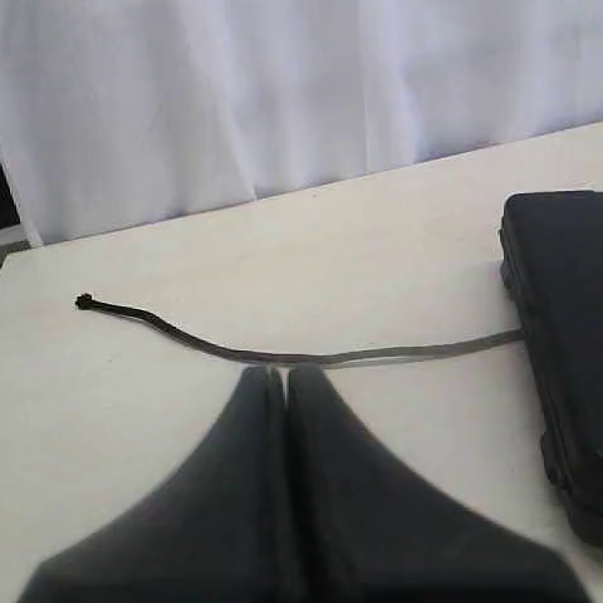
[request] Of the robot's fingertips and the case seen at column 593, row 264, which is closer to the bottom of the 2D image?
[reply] the robot's fingertips
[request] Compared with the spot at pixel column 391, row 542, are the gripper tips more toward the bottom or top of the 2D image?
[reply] top
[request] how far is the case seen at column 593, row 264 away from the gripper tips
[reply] roughly 0.330 m
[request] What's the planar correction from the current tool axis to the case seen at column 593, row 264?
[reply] right: 0.192 m / down: 0.058 m
